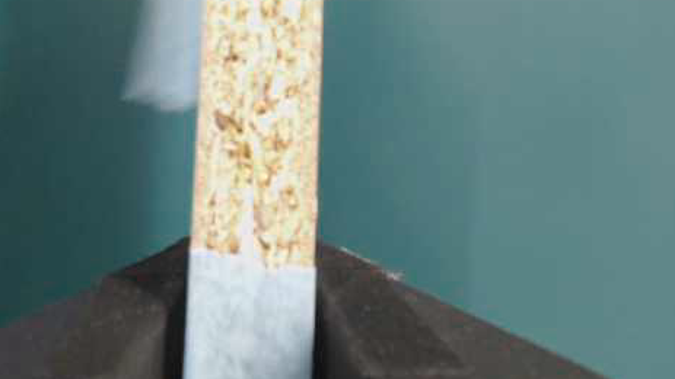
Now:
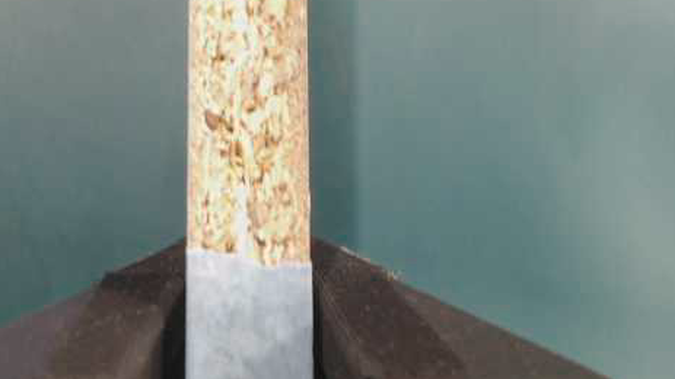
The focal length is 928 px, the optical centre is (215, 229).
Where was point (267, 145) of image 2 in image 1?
moved
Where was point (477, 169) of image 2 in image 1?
out of view
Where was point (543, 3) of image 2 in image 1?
out of view
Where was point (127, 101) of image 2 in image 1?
out of view
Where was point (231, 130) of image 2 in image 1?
moved
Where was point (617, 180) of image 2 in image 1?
out of view
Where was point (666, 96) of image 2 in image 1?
out of view
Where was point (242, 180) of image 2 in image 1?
moved
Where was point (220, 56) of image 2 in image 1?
moved
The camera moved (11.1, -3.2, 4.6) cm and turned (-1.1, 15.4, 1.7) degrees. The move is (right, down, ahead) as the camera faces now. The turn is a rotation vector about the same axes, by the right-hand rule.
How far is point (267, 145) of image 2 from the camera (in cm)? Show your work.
In image 1: it moved, so can't triangulate
Estimated depth: about 12.3 cm
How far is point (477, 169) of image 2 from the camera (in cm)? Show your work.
In image 1: out of view, so can't triangulate
Estimated depth: about 17.4 cm
